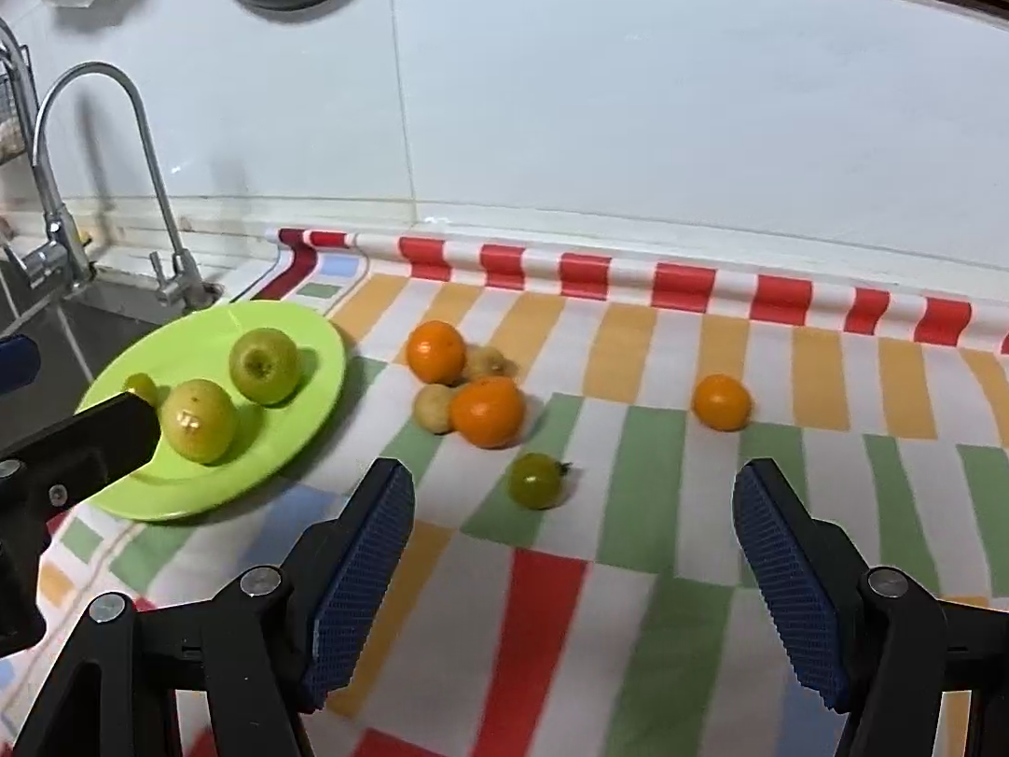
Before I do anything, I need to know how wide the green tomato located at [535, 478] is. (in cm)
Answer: ~2.9 cm
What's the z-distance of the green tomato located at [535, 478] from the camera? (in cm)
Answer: ~27.6 cm
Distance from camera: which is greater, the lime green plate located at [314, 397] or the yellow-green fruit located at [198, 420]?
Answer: the lime green plate
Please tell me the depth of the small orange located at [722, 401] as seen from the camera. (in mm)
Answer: ~319 mm
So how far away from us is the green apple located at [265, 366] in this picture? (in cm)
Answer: ~32.1 cm
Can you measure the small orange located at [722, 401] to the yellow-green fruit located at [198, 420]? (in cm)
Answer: ~30.1 cm
